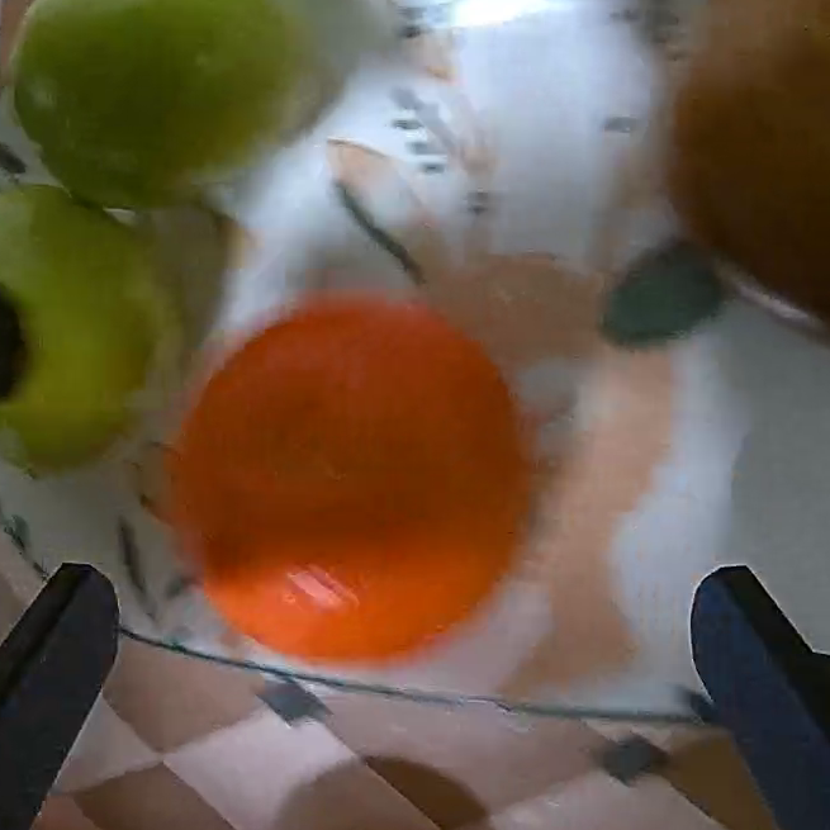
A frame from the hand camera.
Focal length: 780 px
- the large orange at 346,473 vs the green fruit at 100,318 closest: large orange
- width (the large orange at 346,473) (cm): 5.8
